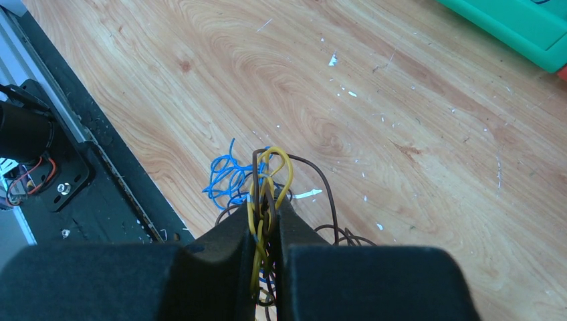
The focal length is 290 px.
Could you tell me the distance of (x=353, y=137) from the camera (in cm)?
26.8

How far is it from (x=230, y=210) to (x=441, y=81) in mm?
230

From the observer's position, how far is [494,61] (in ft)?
0.817

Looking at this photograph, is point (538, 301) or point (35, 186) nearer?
point (538, 301)

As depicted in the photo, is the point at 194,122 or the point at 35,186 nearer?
the point at 194,122

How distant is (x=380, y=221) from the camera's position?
0.245 meters

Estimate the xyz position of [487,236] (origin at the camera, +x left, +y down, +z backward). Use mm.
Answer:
(-161, 60, -222)

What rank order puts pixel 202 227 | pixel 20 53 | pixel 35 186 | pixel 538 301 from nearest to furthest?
pixel 538 301 < pixel 202 227 < pixel 35 186 < pixel 20 53

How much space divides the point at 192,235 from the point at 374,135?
0.201 m

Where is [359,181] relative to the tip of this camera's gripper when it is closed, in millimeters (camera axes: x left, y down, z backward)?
(-76, 1, -108)

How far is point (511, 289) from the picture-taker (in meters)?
0.211

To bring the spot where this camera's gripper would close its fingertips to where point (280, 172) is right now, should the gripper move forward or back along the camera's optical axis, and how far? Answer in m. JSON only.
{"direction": "forward", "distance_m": 0.123}

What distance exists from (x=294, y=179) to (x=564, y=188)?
0.689 ft

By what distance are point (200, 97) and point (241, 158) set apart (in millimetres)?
91

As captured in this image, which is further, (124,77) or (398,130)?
(124,77)

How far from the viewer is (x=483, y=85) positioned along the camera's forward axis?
0.811 ft

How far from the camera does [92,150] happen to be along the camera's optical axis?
351mm

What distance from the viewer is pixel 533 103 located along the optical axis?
23.4 cm

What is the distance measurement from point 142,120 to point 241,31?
15.5cm

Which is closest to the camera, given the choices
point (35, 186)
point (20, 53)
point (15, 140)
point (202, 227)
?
point (202, 227)

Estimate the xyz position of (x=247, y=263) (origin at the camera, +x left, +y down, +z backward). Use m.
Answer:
(0.009, 0.028, -0.077)

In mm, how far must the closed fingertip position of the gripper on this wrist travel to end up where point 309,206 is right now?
122

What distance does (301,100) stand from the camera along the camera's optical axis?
29.0 cm

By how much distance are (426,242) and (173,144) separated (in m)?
0.268

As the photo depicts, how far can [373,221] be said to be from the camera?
0.809 ft

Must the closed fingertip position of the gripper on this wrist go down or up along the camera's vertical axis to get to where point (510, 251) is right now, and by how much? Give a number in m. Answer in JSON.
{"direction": "down", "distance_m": 0.051}

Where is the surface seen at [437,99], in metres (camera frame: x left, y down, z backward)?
(-0.140, -0.053, -0.255)
